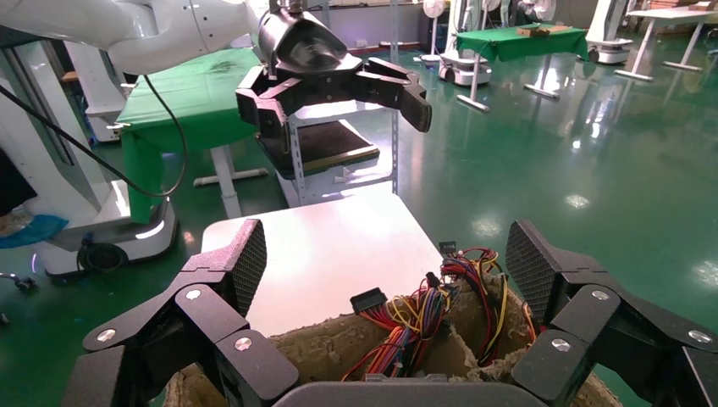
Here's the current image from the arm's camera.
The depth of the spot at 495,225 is 202 centimeters.
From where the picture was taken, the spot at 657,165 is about 250 centimeters away.
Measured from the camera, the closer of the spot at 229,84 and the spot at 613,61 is the spot at 229,84.
